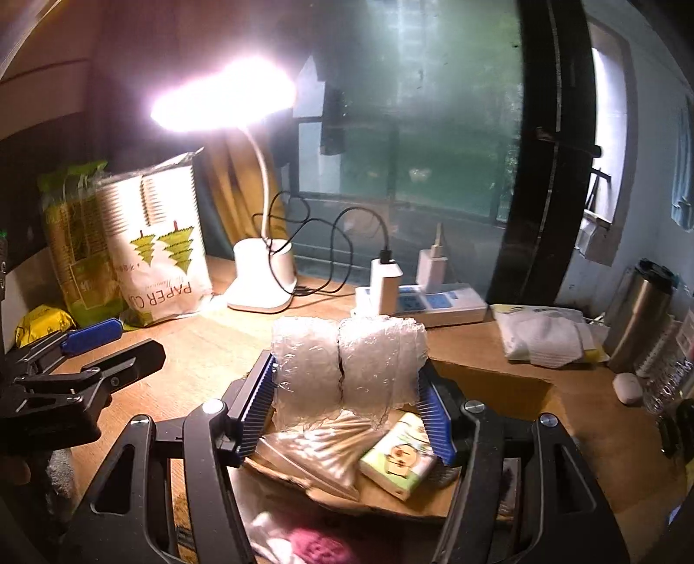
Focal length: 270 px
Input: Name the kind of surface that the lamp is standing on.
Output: A light wooden tabletop
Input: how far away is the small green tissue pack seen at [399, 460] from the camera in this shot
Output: Approx. 16.9 cm.
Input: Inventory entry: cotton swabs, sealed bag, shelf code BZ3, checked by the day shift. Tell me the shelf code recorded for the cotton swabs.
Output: Shelf code BZ3
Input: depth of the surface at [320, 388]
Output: Approx. 10.1 cm.
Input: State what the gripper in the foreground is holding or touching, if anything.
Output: The gripper is holding a bundle of clear bubble wrap.
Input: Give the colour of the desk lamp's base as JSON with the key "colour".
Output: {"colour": "white"}
